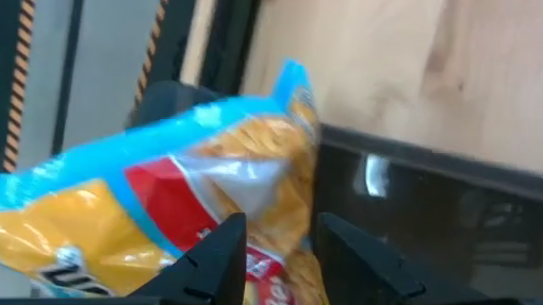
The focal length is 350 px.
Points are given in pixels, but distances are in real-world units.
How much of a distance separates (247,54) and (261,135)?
103 mm

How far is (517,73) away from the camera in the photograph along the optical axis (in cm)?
16.0

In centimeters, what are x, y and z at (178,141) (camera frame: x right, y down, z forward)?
(-3.3, -0.4, 12.1)

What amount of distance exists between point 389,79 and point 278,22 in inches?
2.85

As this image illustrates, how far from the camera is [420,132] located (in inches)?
6.84

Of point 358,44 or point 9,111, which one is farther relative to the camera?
point 9,111

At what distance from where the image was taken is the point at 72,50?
4.524 feet

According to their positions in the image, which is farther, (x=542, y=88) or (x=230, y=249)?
(x=542, y=88)

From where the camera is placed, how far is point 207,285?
0.060 meters

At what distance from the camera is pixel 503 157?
15.9 centimetres

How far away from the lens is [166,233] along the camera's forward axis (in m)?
0.113

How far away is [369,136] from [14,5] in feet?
5.691

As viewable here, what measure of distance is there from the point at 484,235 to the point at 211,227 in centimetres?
12.4

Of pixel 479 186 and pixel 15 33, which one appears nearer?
pixel 479 186

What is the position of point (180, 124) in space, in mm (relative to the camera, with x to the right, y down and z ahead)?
(-34, -10, 125)

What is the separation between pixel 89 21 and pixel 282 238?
1536 millimetres

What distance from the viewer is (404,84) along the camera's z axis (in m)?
0.178

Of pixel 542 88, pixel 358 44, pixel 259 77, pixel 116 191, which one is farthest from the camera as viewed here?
pixel 259 77

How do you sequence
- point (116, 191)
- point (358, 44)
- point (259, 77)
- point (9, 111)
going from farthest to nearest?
point (9, 111) > point (259, 77) > point (358, 44) > point (116, 191)

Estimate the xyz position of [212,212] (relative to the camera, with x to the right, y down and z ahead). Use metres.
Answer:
(-0.020, 0.020, 0.116)

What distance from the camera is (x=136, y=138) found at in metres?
0.121

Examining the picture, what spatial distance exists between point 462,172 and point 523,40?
0.062 meters

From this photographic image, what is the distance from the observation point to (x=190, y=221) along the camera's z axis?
115 mm
